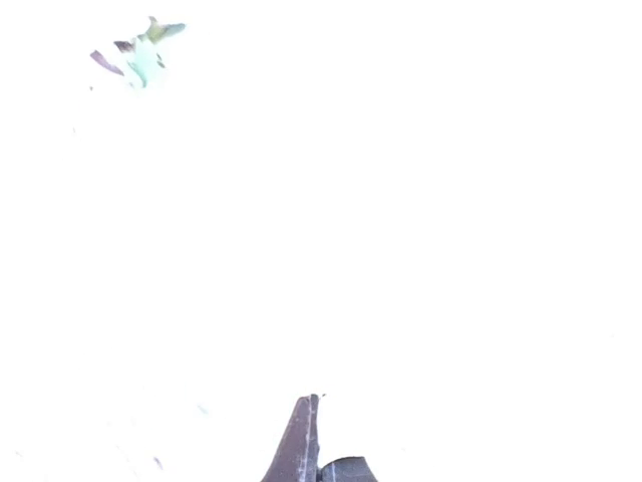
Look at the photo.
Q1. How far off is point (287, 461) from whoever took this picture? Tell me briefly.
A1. About 6.0 centimeters from the camera.

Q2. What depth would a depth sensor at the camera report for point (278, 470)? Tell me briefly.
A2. Maybe 5.8 centimeters.

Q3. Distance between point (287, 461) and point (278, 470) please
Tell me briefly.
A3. I get 0.3 centimeters.

